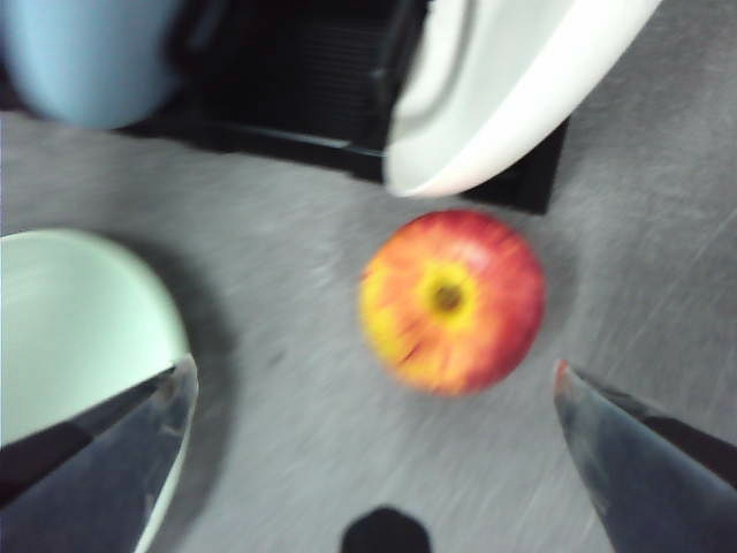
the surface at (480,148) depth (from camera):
14.9 centimeters
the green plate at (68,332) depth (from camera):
27.7 centimeters
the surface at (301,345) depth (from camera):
25.2 centimeters
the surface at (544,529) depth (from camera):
20.8 centimeters
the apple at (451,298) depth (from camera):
18.3 centimeters
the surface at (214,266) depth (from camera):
27.5 centimeters
